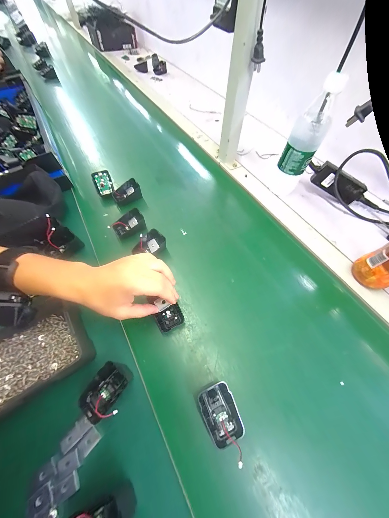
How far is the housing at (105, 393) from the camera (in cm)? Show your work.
Edge pixels: (126, 365), (88, 420)
True size ≈ 9.4 cm
Size in the image = √((126 − 88)² + (420 − 365)²) = 67 px
Focal length ≈ 190 px
Distance = focal length × true size ÷ size in the image = 190 × 9.4 ÷ 67 = 26.7 cm
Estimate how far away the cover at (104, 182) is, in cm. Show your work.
Edge pixels: (99, 171), (107, 196)
True size ≈ 6.8 cm
Size in the image = √((107 − 99)² + (196 − 171)²) = 26 px
Distance = focal length × true size ÷ size in the image = 190 × 6.8 ÷ 26 = 49.7 cm
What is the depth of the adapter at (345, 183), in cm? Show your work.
Edge pixels: (316, 170), (360, 198)
True size ≈ 12.7 cm
Size in the image = √((360 − 316)² + (198 − 170)²) = 52 px
Distance = focal length × true size ÷ size in the image = 190 × 12.7 ÷ 52 = 46.4 cm
